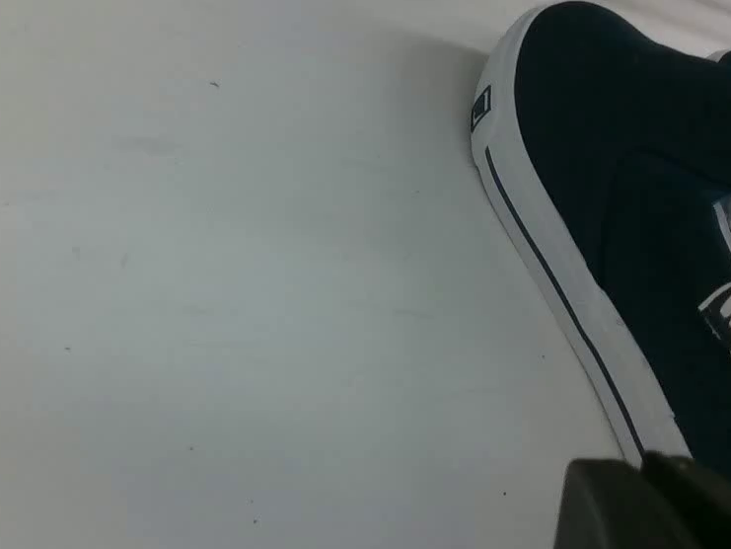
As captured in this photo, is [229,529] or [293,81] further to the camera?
[293,81]

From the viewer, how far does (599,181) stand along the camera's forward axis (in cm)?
31.6

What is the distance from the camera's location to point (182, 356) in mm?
238

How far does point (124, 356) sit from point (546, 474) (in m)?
0.124

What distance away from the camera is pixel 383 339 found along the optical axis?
0.892ft

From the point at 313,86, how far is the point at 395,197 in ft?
0.210

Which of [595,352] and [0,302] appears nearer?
[0,302]

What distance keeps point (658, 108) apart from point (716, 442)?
12.7 centimetres

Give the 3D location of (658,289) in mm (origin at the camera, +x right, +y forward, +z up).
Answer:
(89, 283, -5)

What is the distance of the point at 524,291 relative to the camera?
31.4 cm

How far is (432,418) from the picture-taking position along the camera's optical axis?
0.845 ft

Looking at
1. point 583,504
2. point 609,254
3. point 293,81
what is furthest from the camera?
point 293,81

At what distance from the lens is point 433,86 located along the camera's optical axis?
1.273ft

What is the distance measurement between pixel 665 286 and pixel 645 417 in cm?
4.0

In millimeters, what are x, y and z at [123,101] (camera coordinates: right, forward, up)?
(-83, 304, 60)

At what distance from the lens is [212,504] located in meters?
0.211

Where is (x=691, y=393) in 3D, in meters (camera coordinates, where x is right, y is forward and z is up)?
(0.092, 0.263, -0.034)

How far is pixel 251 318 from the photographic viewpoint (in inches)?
10.13

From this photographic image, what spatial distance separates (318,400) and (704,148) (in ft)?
0.547

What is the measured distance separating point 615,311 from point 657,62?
0.102 meters

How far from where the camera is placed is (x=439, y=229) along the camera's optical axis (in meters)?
0.320

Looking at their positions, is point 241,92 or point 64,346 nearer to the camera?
point 64,346

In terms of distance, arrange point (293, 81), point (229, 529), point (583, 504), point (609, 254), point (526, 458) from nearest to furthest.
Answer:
point (583, 504) < point (229, 529) < point (526, 458) < point (609, 254) < point (293, 81)
